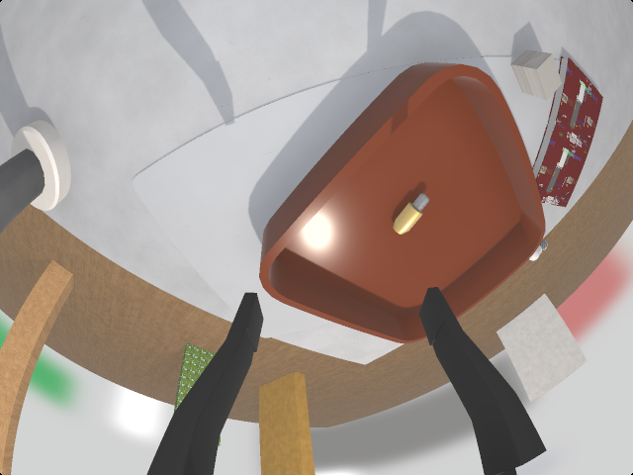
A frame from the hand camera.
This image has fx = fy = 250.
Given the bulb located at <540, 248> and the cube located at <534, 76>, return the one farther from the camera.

the bulb

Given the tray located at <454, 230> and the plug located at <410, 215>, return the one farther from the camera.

the tray

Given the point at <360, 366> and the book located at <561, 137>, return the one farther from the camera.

the point at <360, 366>

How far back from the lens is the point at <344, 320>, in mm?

about 232 mm

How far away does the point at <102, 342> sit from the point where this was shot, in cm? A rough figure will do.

about 160 cm

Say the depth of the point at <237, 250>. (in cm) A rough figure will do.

about 22 cm

